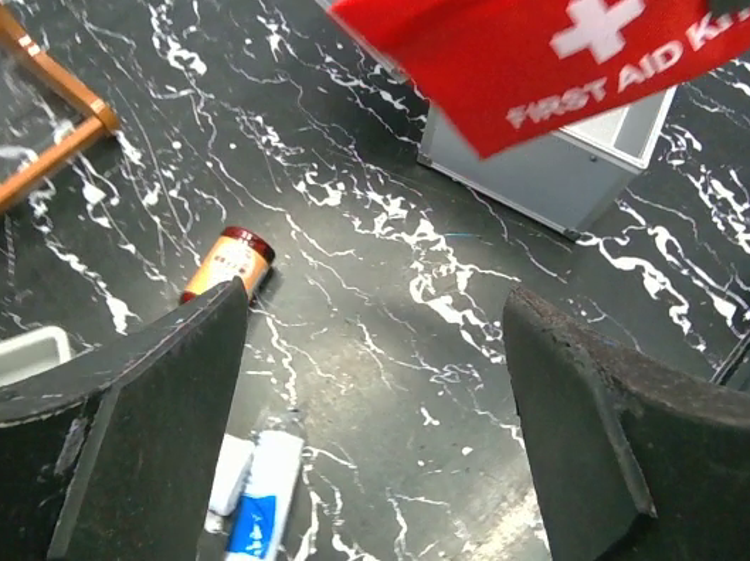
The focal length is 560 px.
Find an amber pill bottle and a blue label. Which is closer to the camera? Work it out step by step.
Amber pill bottle: at (241, 255), depth ≈ 40.0 cm
Blue label: at (251, 536), depth ≈ 33.1 cm
Depths: 33.1 < 40.0
Closer to the camera: blue label
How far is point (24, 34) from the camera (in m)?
0.457
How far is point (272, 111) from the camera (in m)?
0.512
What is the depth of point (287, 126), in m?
0.506
